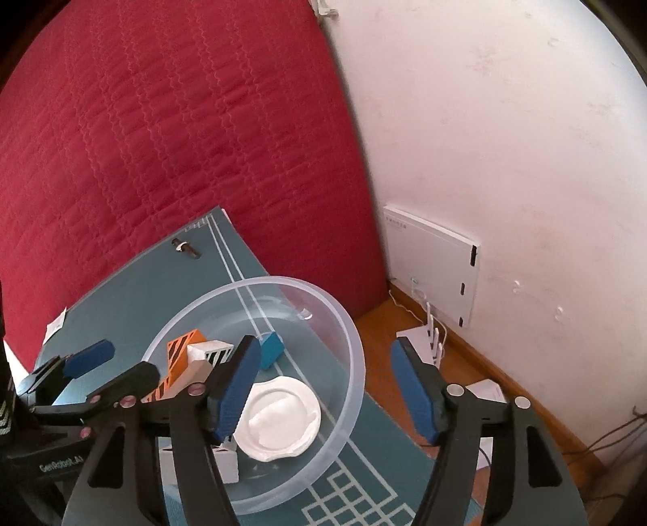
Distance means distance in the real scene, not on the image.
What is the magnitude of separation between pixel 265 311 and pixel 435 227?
23.58 inches

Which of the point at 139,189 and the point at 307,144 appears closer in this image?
the point at 139,189

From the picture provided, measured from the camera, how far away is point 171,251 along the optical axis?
0.496 meters

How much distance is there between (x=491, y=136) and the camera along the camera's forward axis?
375mm

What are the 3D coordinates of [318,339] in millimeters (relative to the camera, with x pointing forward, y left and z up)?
(216, 4, -58)

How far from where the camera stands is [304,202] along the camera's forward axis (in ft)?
2.536

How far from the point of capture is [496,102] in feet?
1.021

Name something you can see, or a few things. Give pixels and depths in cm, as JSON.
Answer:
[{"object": "white round lid", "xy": [279, 416], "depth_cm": 14.8}, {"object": "white router", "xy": [425, 336], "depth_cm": 91.4}, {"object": "white wall panel", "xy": [432, 259], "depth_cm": 75.0}]

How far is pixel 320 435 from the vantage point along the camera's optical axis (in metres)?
0.141

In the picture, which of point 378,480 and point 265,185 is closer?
point 378,480

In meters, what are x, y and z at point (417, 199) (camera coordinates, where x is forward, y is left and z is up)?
(0.702, -0.287, 0.227)

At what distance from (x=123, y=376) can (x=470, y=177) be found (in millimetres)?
668

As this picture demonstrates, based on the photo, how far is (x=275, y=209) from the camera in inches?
29.04

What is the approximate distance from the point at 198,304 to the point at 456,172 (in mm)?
608

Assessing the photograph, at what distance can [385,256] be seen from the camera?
104.4 cm

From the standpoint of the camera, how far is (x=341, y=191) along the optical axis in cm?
82.1

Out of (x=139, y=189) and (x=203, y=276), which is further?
(x=139, y=189)

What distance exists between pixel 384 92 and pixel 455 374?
3.157ft
